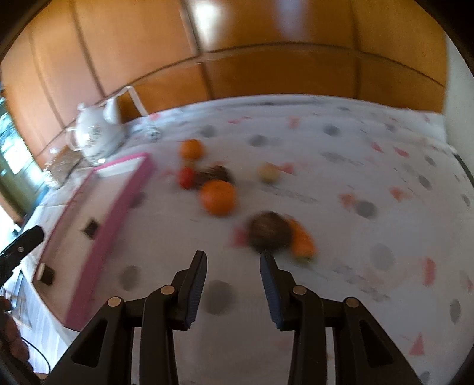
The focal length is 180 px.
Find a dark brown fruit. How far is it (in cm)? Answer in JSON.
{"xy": [269, 230], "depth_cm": 15.6}
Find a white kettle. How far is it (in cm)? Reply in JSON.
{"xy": [97, 134], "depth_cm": 35.9}
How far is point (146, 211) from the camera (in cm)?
22.7
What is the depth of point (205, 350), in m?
0.111
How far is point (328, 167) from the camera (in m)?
0.223
